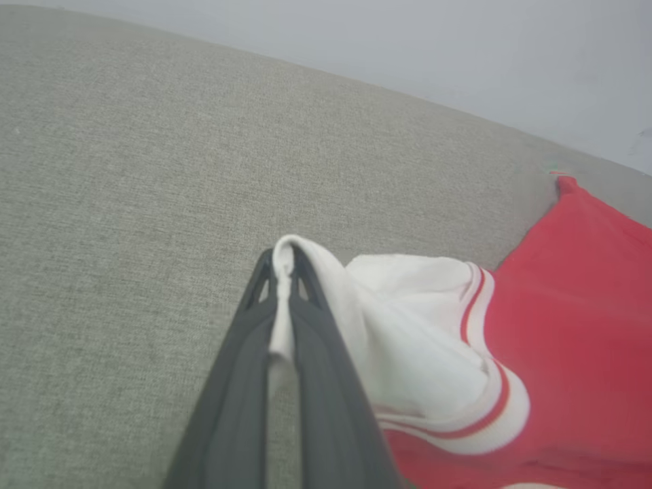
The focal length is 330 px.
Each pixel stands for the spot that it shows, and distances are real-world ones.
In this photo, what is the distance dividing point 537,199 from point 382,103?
0.619 ft

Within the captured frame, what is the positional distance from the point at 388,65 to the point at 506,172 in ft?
1.089

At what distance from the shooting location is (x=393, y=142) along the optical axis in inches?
12.53

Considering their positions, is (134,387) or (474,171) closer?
(134,387)

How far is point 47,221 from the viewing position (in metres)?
0.164

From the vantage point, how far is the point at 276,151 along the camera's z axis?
0.835 feet

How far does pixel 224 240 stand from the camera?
0.190 meters

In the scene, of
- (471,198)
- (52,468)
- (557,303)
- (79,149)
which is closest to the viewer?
(52,468)

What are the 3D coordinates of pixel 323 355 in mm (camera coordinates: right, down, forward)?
(-1, 23, 69)

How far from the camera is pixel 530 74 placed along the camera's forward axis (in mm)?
600

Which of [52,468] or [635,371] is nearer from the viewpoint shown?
[52,468]

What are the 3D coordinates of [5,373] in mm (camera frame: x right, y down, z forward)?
(-135, 55, 125)

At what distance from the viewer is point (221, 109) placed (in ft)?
0.888

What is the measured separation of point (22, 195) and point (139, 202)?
0.206 ft

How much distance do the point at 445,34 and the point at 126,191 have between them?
1.859 ft

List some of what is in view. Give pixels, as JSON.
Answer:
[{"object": "white sleeve", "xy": [406, 327]}]

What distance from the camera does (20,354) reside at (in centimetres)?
13.0

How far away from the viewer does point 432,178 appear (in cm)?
29.7
